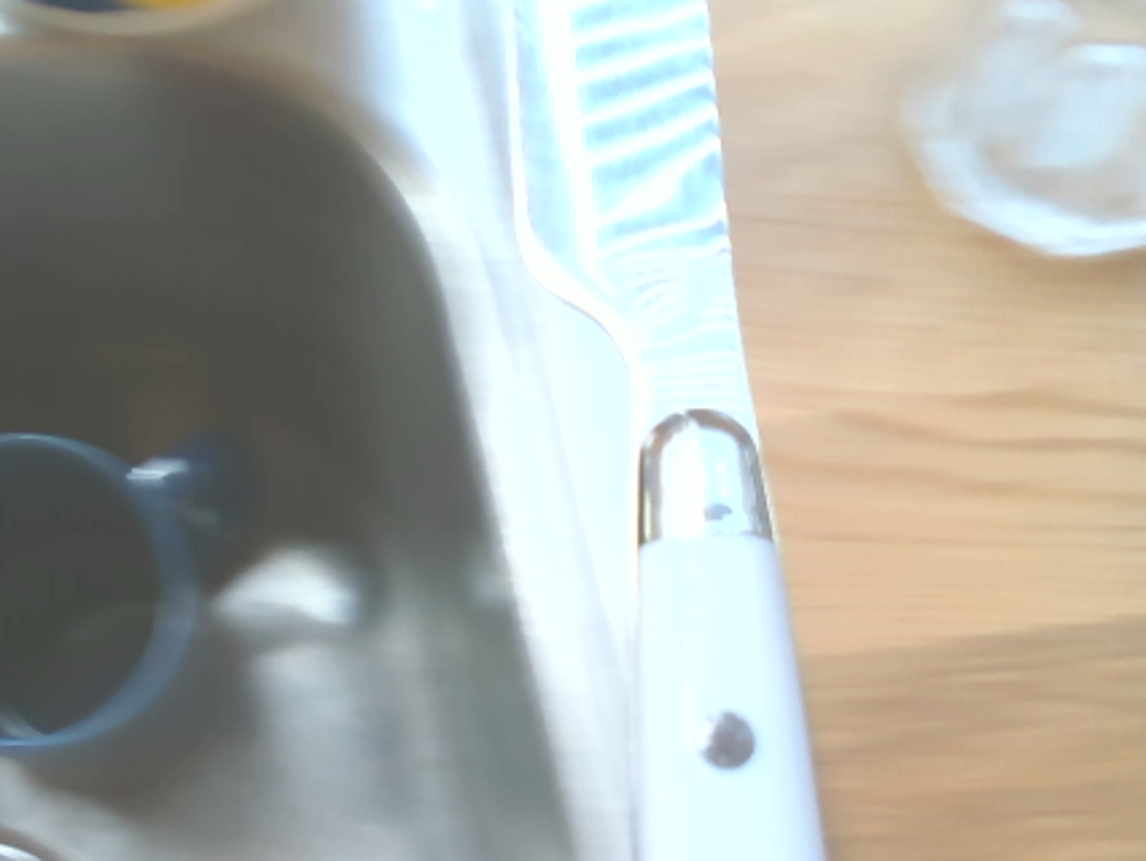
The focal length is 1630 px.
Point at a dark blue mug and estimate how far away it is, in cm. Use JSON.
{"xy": [28, 566], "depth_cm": 50.9}
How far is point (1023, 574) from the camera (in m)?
0.518
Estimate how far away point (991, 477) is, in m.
0.527
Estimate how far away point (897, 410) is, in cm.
53.5
